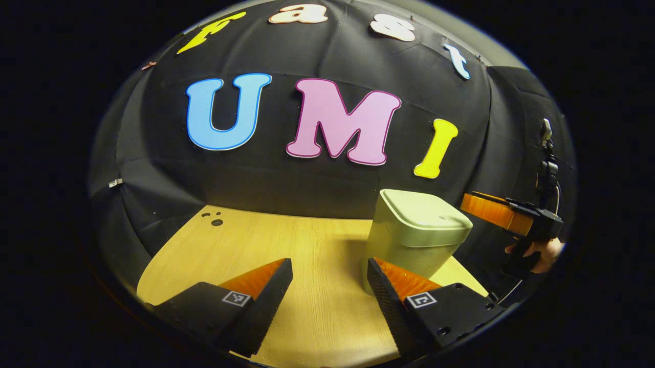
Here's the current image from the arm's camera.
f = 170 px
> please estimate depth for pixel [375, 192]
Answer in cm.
62.2
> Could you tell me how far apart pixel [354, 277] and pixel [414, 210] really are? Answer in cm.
28.9
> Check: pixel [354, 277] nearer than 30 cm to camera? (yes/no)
no
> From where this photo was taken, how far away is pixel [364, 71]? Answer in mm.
393
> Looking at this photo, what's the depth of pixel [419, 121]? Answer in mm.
487
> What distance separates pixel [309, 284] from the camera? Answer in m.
0.371
